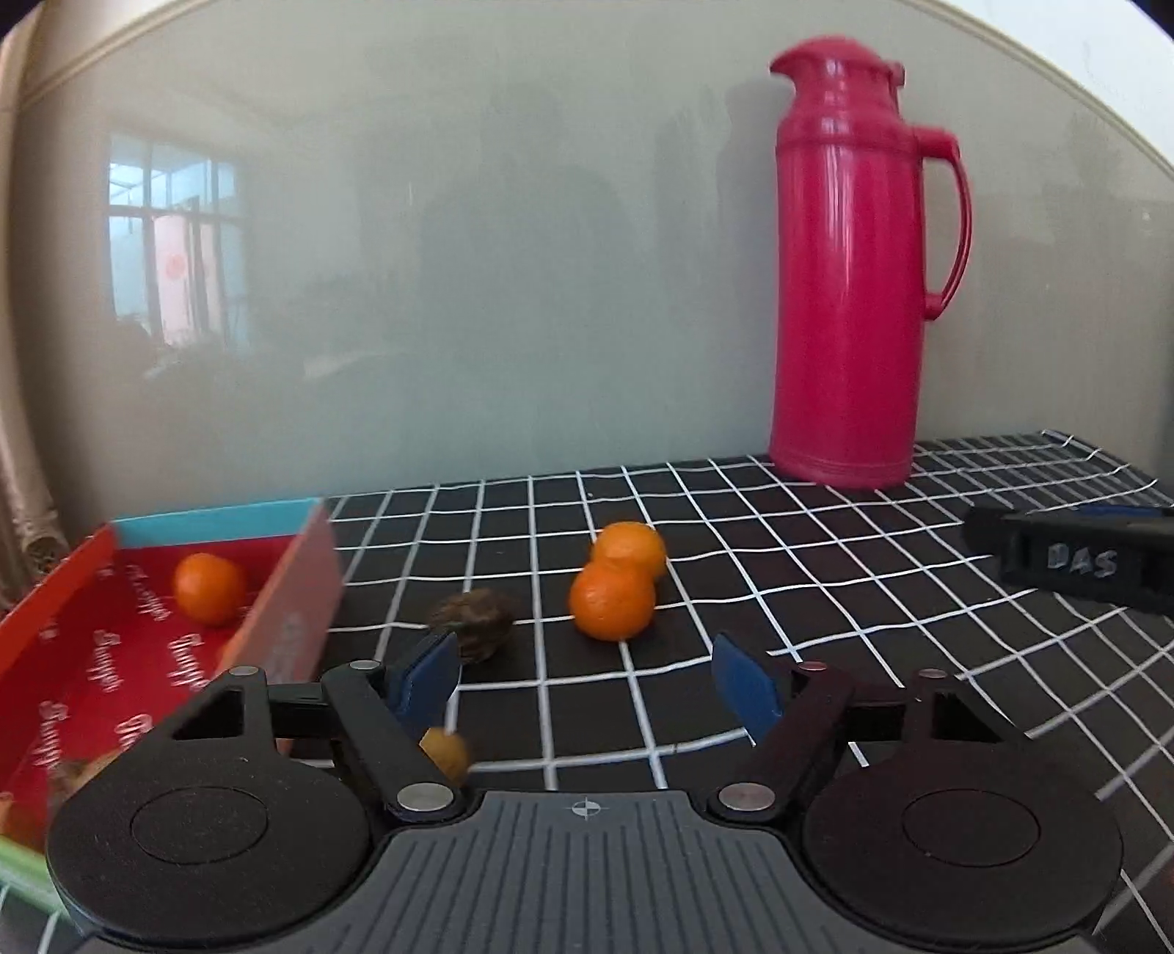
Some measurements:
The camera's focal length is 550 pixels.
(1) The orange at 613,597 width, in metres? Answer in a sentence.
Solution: Edge to edge, the orange at 613,597 spans 0.040 m.
